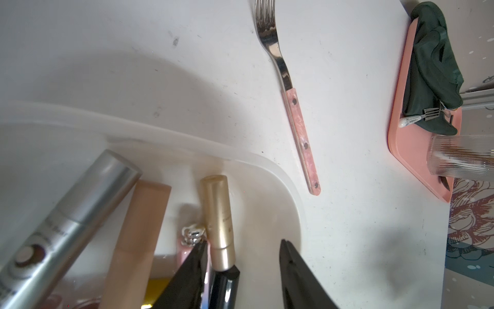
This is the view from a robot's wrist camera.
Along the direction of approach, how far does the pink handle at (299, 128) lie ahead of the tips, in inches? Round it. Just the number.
4
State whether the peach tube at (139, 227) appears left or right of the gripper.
left
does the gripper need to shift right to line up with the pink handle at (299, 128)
Yes
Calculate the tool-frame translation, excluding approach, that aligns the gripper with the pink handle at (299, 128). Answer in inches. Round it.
2 right, then 1 up
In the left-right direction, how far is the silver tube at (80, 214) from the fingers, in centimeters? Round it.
8 left
